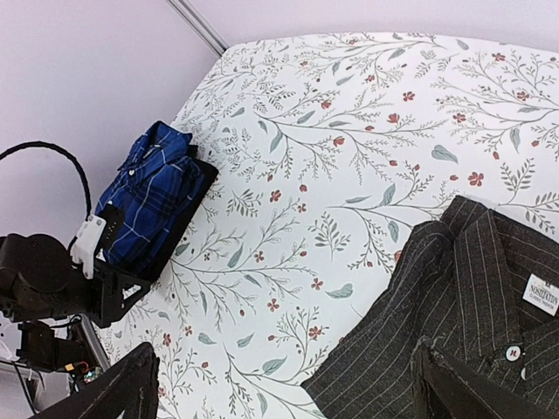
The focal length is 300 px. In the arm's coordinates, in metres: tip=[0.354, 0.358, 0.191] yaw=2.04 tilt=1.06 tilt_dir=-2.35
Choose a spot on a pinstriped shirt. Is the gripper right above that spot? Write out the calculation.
Pinstriped shirt: pixel (452, 296)
Going straight down, the gripper lands at: (375, 357)
Gap right in the picture: about 0.064 m
Gap up in the picture: about 0.036 m
Picture right, in the arm's axes = (cos(yaw), sin(yaw)) = (cos(2.04), sin(2.04)) = (-0.452, 0.892)
Picture up, in the arm's axes = (-sin(yaw), cos(yaw)) = (-0.892, -0.452)
Move = gap right * picture right + gap up * picture up = 0.064 * (-0.452, 0.892) + 0.036 * (-0.892, -0.452) = (-0.061, 0.041) m
New position = tip + move = (0.354, 0.358) + (-0.061, 0.041) = (0.293, 0.399) m
Length of the move = sqrt((-0.061)^2 + 0.041^2) = 0.073 m
Lined up (within 0.02 m)? 0.073 >= 0.02, so no
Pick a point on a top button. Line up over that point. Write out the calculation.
Top button: pixel (513, 353)
Going straight down, the gripper lands at: (375, 357)
Gap right in the picture: about 0.102 m
Gap up in the picture: about -0.018 m
Picture right, in the arm's axes = (cos(yaw), sin(yaw)) = (cos(2.04), sin(2.04)) = (-0.452, 0.892)
Picture up, in the arm's axes = (-sin(yaw), cos(yaw)) = (-0.892, -0.452)
Move = gap right * picture right + gap up * picture up = 0.102 * (-0.452, 0.892) + (-0.018) * (-0.892, -0.452) = (-0.030, 0.099) m
New position = tip + move = (0.354, 0.358) + (-0.030, 0.099) = (0.324, 0.457) m
Length of the move = sqrt((-0.030)^2 + 0.099^2) = 0.103 m
Lined up before moving (within 0.02 m)? 0.103 >= 0.02, so no
